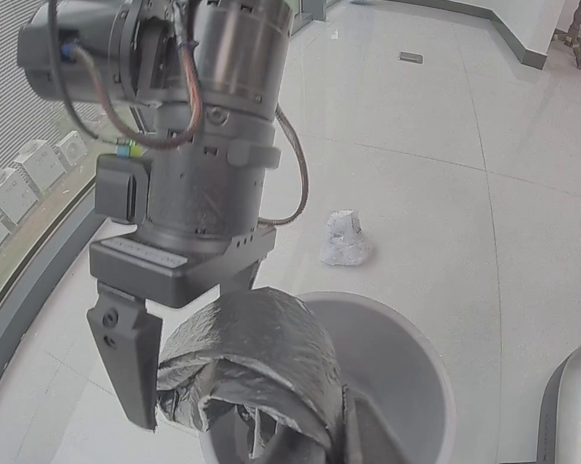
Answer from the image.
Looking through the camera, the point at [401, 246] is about 0.626 m away.
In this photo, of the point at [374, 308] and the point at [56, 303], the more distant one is the point at [56, 303].
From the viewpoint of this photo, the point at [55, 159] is 0.629 m away.
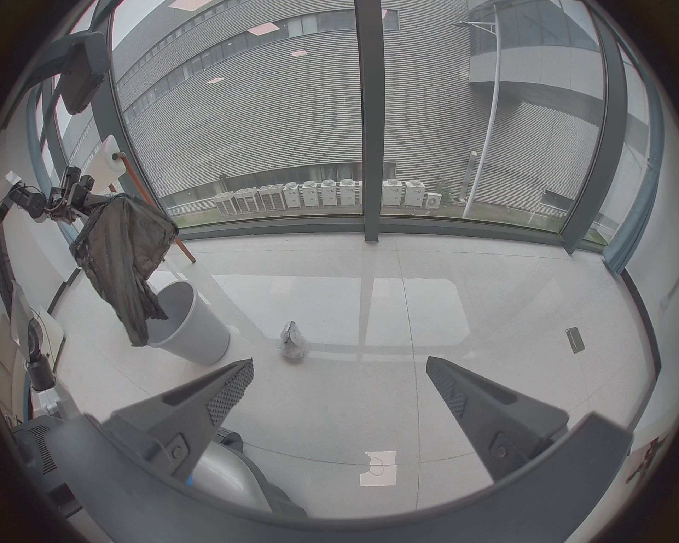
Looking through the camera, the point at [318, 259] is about 0.768 m away.
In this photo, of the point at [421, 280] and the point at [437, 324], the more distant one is the point at [421, 280].
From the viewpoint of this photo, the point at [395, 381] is 0.446 m away.
